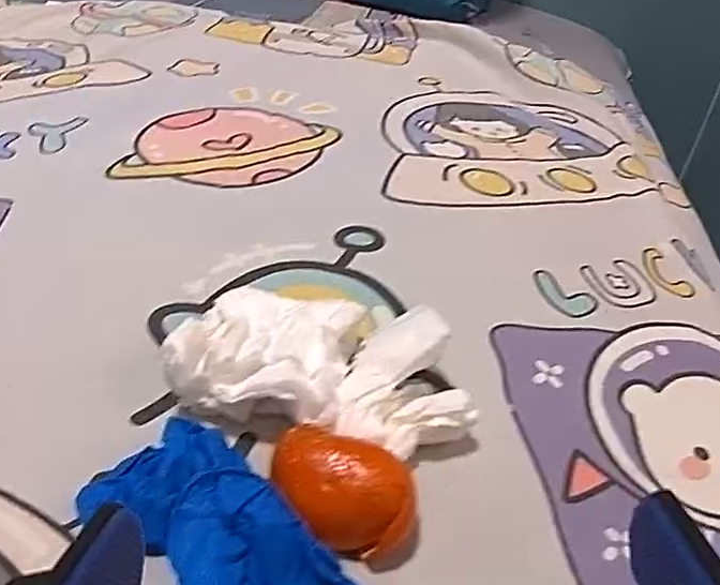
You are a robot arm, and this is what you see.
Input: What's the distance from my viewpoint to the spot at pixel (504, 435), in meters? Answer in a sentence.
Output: The camera sees the spot at pixel (504, 435) at a depth of 0.319 meters.
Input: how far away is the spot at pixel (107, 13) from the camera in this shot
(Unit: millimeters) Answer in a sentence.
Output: Looking through the camera, the spot at pixel (107, 13) is about 787 millimeters away.
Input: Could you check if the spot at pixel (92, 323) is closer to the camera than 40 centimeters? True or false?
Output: True.
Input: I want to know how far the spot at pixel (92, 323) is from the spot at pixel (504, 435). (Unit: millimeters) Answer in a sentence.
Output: From the spot at pixel (92, 323) to the spot at pixel (504, 435) it is 227 millimeters.
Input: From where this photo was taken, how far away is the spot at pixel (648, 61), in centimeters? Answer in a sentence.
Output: The distance from the camera to the spot at pixel (648, 61) is 150.7 centimeters.
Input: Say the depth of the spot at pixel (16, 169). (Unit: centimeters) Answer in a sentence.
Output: In this image, the depth of the spot at pixel (16, 169) is roughly 45.3 centimeters.
